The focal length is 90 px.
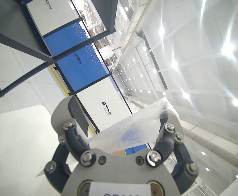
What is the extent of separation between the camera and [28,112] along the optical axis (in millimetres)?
320

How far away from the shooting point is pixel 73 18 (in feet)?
6.398

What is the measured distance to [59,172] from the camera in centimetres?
6.6

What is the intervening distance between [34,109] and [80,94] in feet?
6.552

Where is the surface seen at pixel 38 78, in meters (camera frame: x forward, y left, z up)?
(1.383, 1.365, 0.318)

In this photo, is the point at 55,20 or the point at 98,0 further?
the point at 55,20

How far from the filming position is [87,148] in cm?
7.4

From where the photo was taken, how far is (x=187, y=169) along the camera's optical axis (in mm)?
62

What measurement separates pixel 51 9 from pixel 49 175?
123.76 inches

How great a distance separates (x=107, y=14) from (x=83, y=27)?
7.597ft

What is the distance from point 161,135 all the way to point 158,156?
25mm

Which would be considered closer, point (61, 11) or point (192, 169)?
point (192, 169)

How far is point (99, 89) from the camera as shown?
2.281 metres

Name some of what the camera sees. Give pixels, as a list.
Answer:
- clear plastic bag (134, 130)

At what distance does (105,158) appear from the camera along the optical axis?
0.207ft

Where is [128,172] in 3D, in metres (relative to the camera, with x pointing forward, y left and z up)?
(0.055, -0.004, -0.048)

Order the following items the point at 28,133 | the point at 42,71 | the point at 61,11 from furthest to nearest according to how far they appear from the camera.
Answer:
the point at 61,11 > the point at 42,71 > the point at 28,133

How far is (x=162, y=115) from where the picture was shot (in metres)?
0.107
